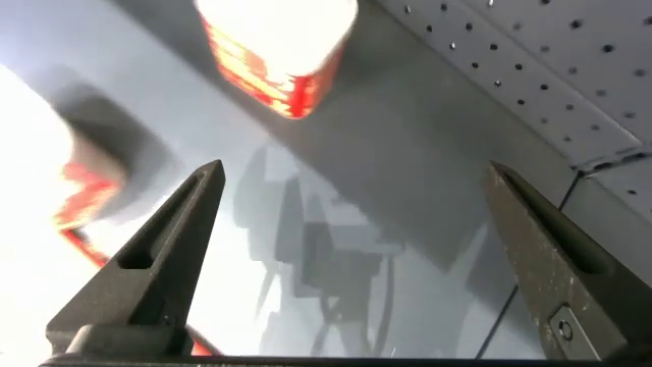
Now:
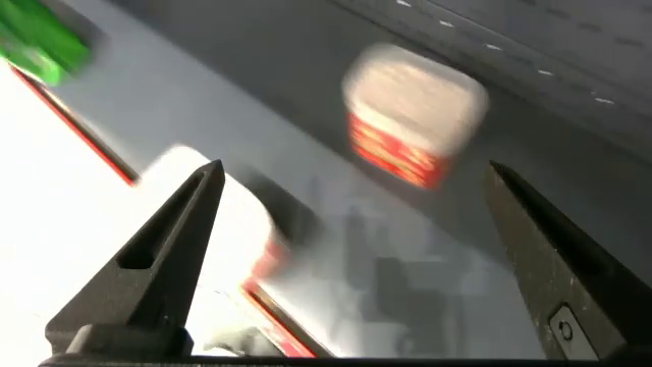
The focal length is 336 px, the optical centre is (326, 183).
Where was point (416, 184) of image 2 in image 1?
[286, 115]
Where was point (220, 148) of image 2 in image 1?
[41, 50]
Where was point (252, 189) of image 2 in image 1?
[85, 108]
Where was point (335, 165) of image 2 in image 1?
[197, 87]
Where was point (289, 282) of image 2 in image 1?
[127, 223]
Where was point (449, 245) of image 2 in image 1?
[314, 184]
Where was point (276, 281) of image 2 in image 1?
[111, 221]
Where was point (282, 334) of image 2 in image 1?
hidden
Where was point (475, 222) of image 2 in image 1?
[343, 161]
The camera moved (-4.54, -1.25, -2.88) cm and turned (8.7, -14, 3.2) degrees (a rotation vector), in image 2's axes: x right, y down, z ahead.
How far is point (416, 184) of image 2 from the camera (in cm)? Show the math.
Same point in image 1: (286, 115)
Lens distortion: small
Corrected for the turn = (286, 115) rotated by (-8.7, 14, -3.2) degrees = (366, 167)
Disparity in x = 366 - 416 = -50 px
Pixels from centre = 366 - 326 = 40 px
Depth = (focal length * move right - pixels from centre * move ahead) / disparity = (336 * (-4.54) - 40 * (-2.88)) / (-50) = (-1525.44 - (-115.2)) / (-50) = -1410.24 / (-50) = 28.2 cm
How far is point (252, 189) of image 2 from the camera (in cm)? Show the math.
Same point in image 1: (85, 108)
Lens distortion: small
Corrected for the turn = (85, 108) rotated by (-8.7, 14, -3.2) degrees = (194, 176)
Disparity in x = 194 - 252 = -58 px
Pixels from centre = 194 - 326 = -132 px
Depth = (focal length * move right - pixels from centre * move ahead) / disparity = (336 * (-4.54) - (-132) * (-2.88)) / (-58) = (-1525.44 - 380.16) / (-58) = -1905.6 / (-58) = 32.9 cm
